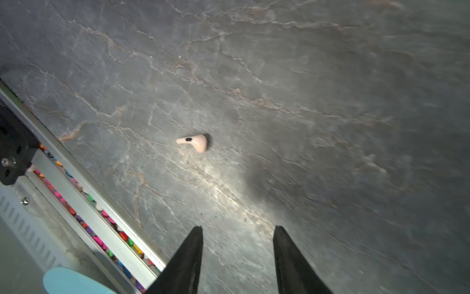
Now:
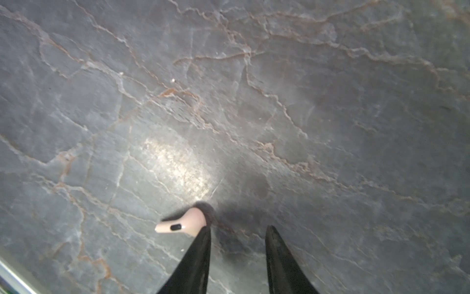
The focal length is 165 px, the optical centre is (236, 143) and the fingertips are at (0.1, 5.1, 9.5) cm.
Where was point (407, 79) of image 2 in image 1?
[323, 37]
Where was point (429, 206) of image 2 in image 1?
[347, 120]
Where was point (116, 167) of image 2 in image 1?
[148, 113]
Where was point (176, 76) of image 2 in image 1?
[181, 54]
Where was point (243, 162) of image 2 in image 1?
[222, 102]
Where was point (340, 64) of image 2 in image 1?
[279, 33]
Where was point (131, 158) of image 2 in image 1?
[157, 106]
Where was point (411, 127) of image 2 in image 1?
[329, 67]
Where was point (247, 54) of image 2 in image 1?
[222, 35]
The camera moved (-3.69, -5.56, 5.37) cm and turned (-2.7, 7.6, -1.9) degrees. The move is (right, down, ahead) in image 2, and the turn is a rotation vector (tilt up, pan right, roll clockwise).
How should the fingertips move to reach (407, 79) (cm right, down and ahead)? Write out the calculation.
In image 1: (323, 37)
Lens distortion: small
Without the rotation = (323, 37) rotated by (2.7, -7.6, 1.9) degrees = (302, 35)
Parallax in x = 302 - 407 = -105 px
Pixels from centre = 302 - 236 = 66 px
Depth = (focal length * move right - pixels from centre * move ahead) / parallax = (165 * (-3.69) - 66 * 5.37) / (-105) = (-608.85 - 354.42) / (-105) = -963.27 / (-105) = 9.2 cm
Right of the camera ≈ 9.6 cm
Down from the camera ≈ -3.3 cm
From the fingertips = (right, down, depth) - fingertips = (9.6, -3.3, 9.2) - (0.1, 5.1, 9.5) = (9.5, -8.4, -0.3) cm
Between the fingers? no
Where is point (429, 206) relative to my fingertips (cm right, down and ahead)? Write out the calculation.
In image 1: (347, 120)
Lens distortion: small
Without the rotation = (347, 120) rotated by (2.7, -7.6, 1.9) degrees = (319, 117)
Parallax in x = 319 - 429 = -110 px
Pixels from centre = 319 - 236 = 83 px
Depth = (focal length * move right - pixels from centre * move ahead) / parallax = (165 * (-3.69) - 83 * 5.37) / (-110) = (-608.85 - 445.71) / (-110) = -1054.56 / (-110) = 9.6 cm
Right of the camera ≈ 11.4 cm
Down from the camera ≈ 3.5 cm
From the fingertips = (right, down, depth) - fingertips = (11.4, 3.5, 9.6) - (0.1, 5.1, 9.5) = (11.3, -1.6, 0.1) cm
Between the fingers? no
